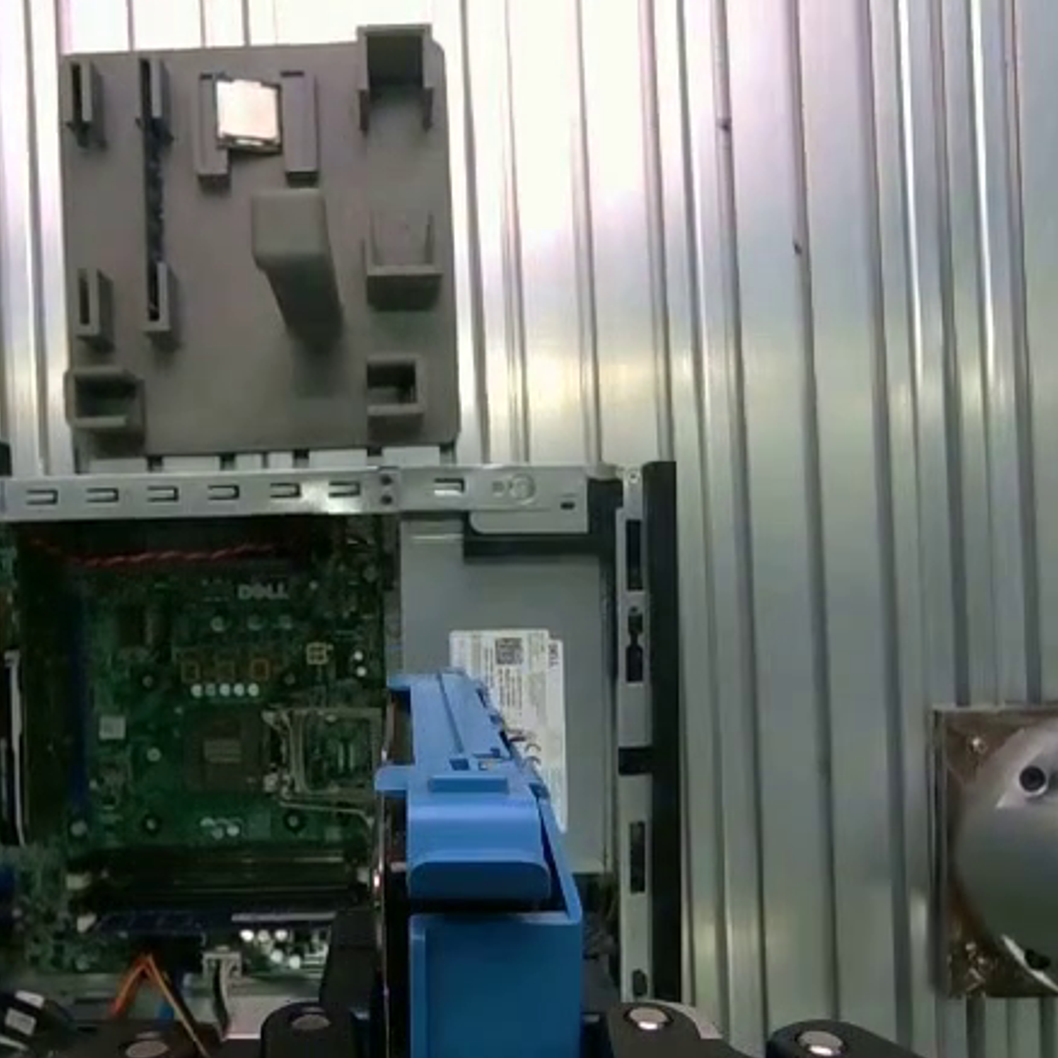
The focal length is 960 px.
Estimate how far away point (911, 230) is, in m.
0.53
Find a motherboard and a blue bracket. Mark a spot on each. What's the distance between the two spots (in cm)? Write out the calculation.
Motherboard: at (155, 696), depth ≈ 50.3 cm
Blue bracket: at (493, 926), depth ≈ 11.7 cm
Offset in the image plane ≈ 14.0 cm
Depth offset = 50.3 − 11.7 = 38.6 cm
Distance = √(offset in the image plane² + depth offset²) = √(14.0² + 38.6²) = 41.1 cm
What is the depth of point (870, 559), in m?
0.53
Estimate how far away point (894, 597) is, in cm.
52.7
